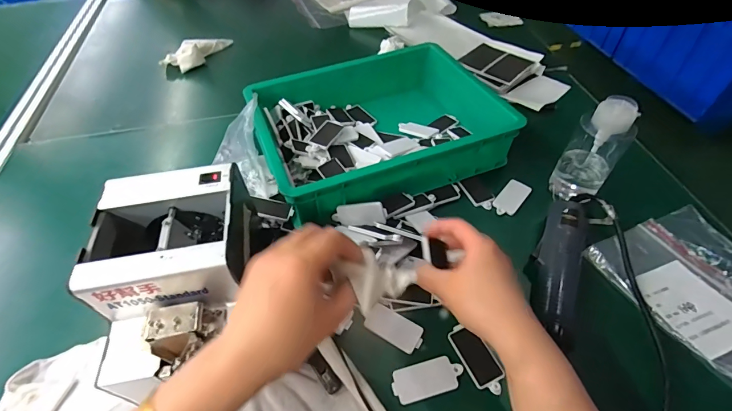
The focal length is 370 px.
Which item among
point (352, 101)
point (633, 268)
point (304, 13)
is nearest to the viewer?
point (633, 268)

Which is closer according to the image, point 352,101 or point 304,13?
point 352,101

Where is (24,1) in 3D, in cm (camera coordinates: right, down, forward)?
(-92.8, -55.4, 99.8)

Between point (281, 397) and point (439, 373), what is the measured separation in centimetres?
16.0

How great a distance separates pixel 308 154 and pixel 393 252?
19.7 cm

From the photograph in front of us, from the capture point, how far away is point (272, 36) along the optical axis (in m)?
1.373

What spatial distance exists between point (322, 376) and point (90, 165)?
1.788 ft

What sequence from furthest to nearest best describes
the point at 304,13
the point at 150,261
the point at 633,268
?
the point at 304,13 > the point at 633,268 > the point at 150,261

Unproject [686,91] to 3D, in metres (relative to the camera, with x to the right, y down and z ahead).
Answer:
(1.245, -0.442, 1.428)

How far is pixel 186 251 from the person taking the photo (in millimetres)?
311

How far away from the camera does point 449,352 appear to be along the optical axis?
0.387 m

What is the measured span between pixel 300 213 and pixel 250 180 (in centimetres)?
10.7

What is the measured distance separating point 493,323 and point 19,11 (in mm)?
1410

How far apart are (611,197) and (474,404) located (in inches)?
13.94

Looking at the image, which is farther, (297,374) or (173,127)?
(173,127)

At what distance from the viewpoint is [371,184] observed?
18.44 inches

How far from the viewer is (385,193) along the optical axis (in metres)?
0.493

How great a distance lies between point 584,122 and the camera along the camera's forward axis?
1.500ft

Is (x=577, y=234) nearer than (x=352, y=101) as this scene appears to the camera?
Yes

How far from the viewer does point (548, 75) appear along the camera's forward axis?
27.60 inches

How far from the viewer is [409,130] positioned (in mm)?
595

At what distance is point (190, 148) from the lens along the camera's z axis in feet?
2.557

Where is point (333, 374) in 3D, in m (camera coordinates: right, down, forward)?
(-0.033, 0.171, 0.371)
